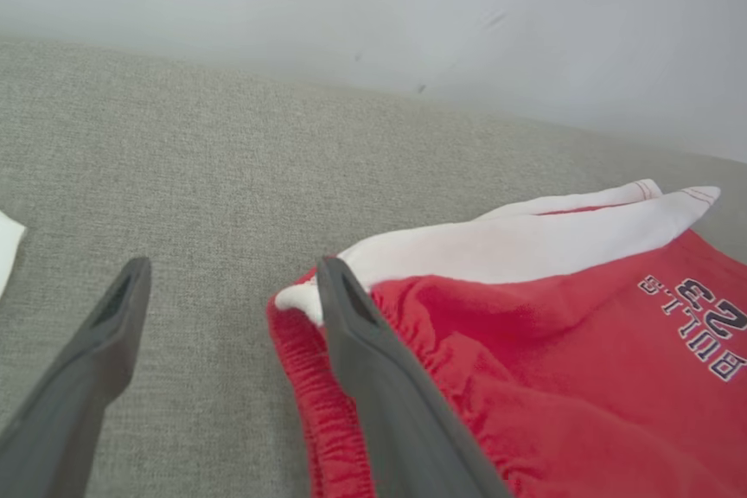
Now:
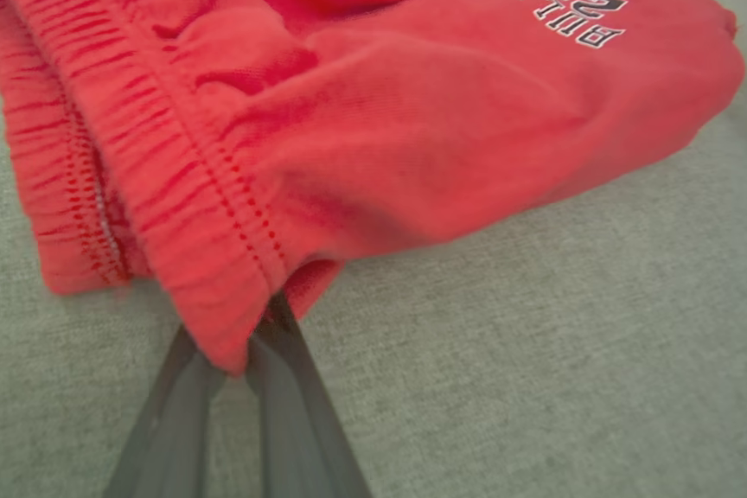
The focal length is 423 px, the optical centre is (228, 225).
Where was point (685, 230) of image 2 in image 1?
out of view
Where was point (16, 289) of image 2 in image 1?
out of view
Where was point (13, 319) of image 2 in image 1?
out of view
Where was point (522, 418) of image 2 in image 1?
out of view
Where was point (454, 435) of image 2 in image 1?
out of view
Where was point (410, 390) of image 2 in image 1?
out of view
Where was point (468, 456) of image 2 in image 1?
out of view
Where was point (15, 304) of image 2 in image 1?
out of view
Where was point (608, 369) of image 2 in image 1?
out of view
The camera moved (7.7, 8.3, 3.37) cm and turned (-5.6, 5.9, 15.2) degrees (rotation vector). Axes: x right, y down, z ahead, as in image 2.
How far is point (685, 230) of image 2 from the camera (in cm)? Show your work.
Match in image 1: out of view, so can't triangulate
Depth ≈ 13.4 cm
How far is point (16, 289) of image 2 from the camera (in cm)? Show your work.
Match in image 1: out of view, so can't triangulate
Depth ≈ 9.5 cm
